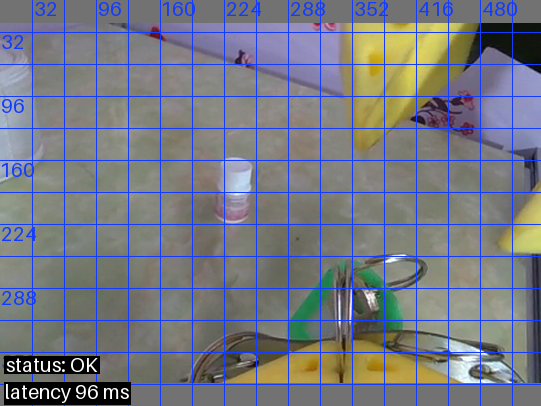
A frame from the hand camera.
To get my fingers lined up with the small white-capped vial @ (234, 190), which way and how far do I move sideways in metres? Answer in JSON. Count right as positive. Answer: {"right_m": -0.090}
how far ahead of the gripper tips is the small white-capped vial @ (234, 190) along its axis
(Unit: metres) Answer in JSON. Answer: {"value_m": 0.267}
